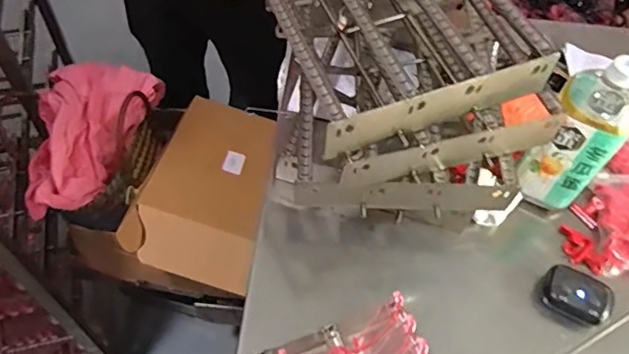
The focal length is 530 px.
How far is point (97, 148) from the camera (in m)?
0.854
